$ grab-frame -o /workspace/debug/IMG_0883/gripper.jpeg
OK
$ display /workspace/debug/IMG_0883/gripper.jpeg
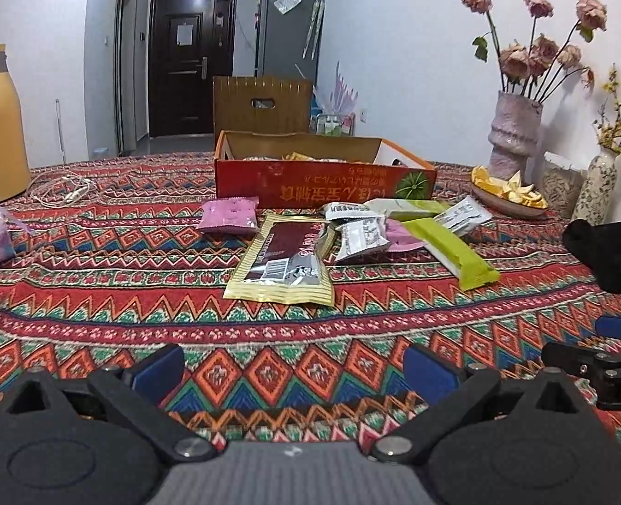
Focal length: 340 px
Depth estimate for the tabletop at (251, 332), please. 0.26 m
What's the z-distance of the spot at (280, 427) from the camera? 0.19 m
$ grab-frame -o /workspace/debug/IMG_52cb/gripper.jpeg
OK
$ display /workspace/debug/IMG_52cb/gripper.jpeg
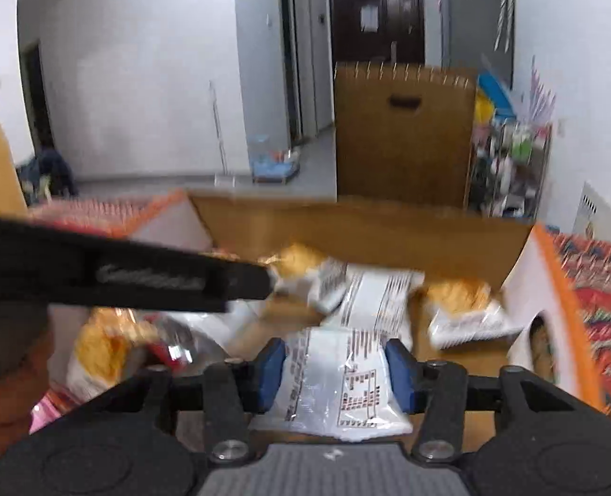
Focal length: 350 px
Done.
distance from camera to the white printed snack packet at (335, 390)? 0.12 m
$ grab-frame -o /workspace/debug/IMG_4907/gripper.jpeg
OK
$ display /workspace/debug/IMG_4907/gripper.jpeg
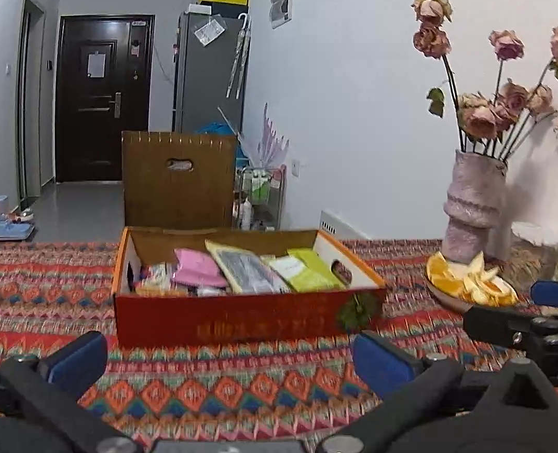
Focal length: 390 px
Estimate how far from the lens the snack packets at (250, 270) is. 0.51 m
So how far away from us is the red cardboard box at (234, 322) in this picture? 0.41 m
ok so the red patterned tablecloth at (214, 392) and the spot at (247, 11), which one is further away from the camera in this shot the spot at (247, 11)
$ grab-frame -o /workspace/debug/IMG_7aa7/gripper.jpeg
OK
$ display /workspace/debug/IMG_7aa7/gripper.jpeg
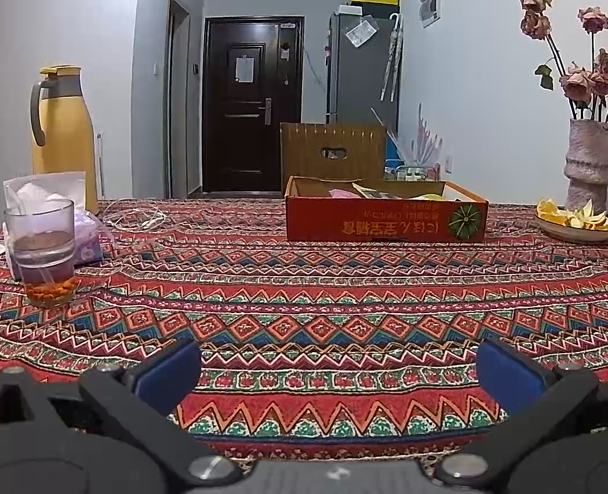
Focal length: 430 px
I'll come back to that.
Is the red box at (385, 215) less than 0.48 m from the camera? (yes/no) no
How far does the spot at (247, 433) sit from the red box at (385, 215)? 0.46 m
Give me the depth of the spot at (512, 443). 0.06 m
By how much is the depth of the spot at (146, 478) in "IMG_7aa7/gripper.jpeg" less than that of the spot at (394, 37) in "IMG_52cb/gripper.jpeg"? 3.56 m
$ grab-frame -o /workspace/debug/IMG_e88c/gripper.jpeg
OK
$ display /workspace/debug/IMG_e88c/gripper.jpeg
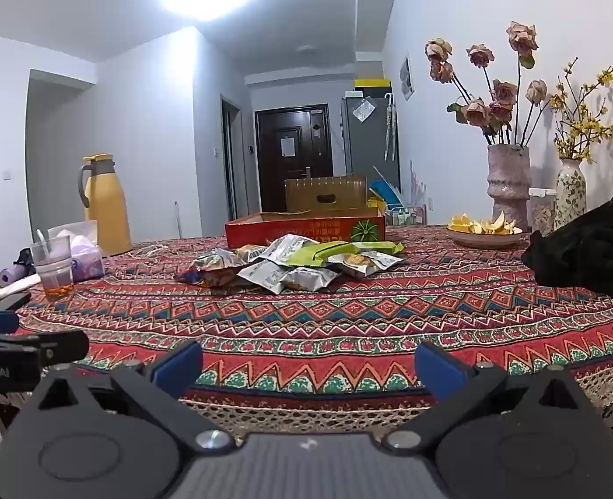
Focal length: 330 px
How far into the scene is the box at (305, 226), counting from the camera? 0.63 m
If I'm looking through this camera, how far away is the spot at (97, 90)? 2.87 m
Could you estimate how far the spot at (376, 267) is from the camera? 0.48 m
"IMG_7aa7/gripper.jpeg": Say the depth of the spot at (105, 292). 0.45 m
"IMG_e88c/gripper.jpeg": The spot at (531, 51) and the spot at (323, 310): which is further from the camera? the spot at (531, 51)
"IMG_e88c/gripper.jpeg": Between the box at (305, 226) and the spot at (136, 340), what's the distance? 0.40 m
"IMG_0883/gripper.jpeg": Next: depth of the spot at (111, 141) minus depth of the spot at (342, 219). 2.45 m
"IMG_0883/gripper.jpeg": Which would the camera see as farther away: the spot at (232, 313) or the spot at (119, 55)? the spot at (119, 55)
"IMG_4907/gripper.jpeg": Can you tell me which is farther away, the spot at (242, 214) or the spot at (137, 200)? the spot at (242, 214)
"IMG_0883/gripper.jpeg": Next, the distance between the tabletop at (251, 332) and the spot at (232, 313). 0.03 m
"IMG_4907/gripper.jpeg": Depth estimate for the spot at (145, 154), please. 1.20 m
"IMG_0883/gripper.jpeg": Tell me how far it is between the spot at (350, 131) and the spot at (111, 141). 2.34 m
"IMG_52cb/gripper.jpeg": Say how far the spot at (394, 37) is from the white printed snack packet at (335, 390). 4.49 m
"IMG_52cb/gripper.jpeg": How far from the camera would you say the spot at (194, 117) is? 2.61 m
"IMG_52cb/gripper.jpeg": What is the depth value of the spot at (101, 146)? 3.08 m
